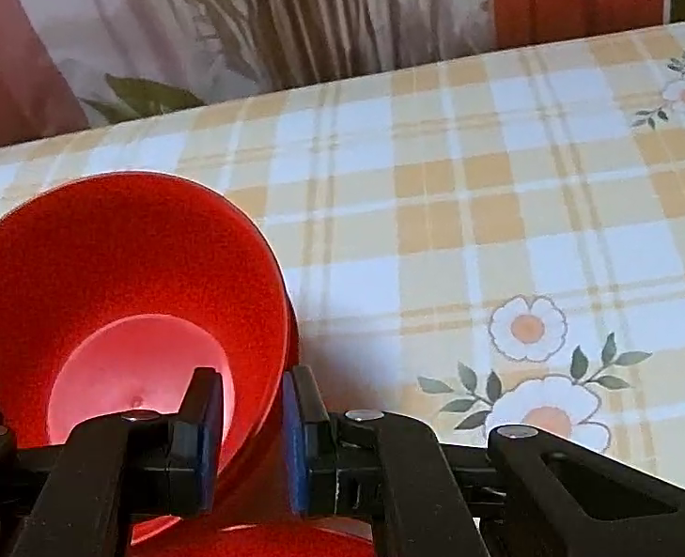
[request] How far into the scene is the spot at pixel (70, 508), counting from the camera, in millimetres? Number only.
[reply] 70
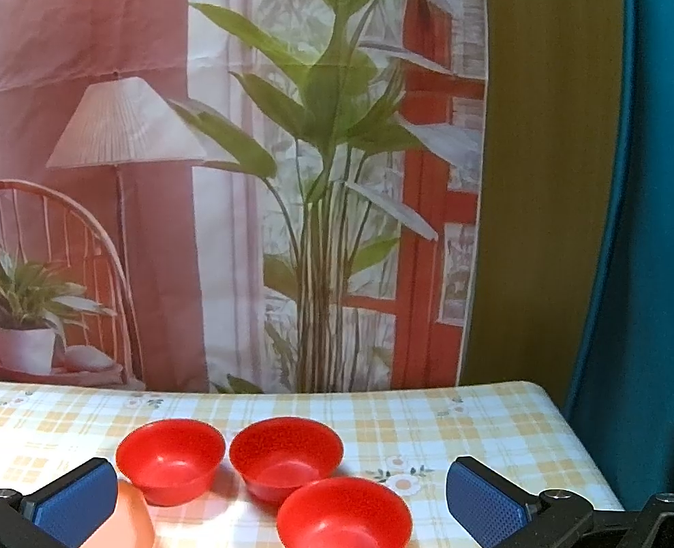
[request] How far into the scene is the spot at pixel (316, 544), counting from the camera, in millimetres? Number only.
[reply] 425
